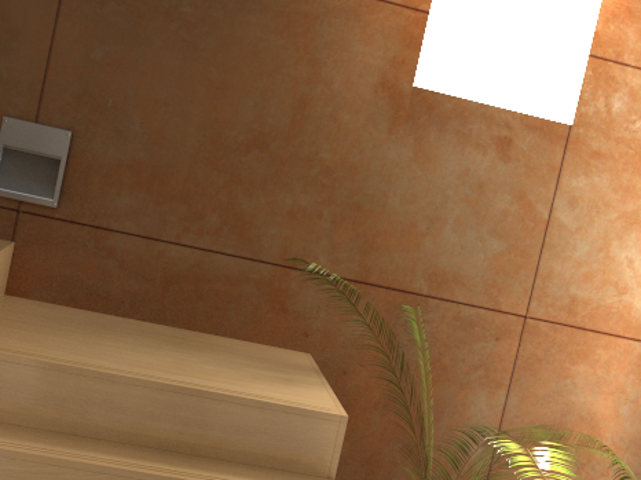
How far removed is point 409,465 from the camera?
4.40 metres

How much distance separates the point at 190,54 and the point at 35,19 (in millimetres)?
507

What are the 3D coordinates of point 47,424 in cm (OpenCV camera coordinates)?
(-71, 48, 325)

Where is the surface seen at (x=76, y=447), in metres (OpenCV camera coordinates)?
(-0.62, 0.53, 3.14)

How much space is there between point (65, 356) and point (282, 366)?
818mm

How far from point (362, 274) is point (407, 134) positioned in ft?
1.71

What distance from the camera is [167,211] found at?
4.23 m

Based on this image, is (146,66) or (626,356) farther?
(626,356)

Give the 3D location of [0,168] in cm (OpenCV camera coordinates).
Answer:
(-105, -23, 418)

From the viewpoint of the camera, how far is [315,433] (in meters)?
3.33

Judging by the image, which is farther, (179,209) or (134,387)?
(179,209)

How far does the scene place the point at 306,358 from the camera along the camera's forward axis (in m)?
4.21

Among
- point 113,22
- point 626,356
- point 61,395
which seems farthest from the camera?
point 626,356

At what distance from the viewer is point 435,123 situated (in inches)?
170

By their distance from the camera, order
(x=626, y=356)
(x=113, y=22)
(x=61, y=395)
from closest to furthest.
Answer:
(x=61, y=395) < (x=113, y=22) < (x=626, y=356)

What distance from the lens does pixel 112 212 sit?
4211 mm

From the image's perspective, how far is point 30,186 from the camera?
417 cm

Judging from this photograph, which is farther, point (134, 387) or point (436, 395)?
point (436, 395)

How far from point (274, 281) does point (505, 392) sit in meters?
0.94

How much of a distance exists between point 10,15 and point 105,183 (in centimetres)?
62

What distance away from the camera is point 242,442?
10.9 feet

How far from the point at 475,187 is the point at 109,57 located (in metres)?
1.33

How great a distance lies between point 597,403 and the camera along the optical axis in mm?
4466
